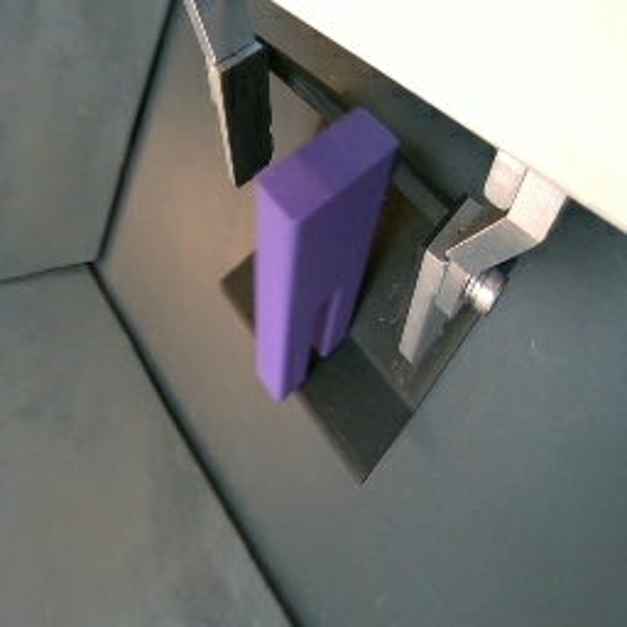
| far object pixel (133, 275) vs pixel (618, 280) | pixel (133, 275) |
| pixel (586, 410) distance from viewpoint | 17 centimetres |
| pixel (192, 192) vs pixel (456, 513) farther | pixel (192, 192) |
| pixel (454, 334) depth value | 19 centimetres |
